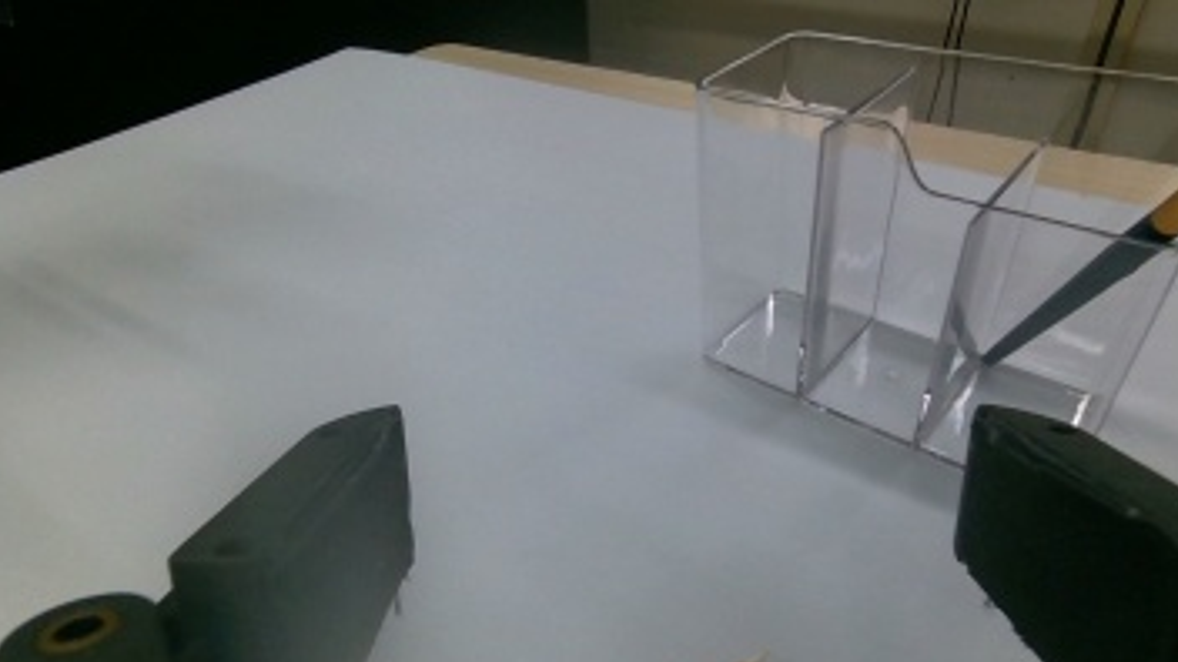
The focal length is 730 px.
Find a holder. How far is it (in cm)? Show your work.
Position in the image: (871, 279)
Edge pixels: (937, 457), (986, 59)
Apparent span = √((986 − 937)² + (457 − 59)²) = 401 px
Real span ≈ 11.9 cm
Distance from the camera = focal length × real span ÷ apparent span = 730 × 11.9 ÷ 401 = 21.7 cm
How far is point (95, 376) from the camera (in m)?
0.30
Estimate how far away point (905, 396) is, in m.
0.22
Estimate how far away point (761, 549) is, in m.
0.21
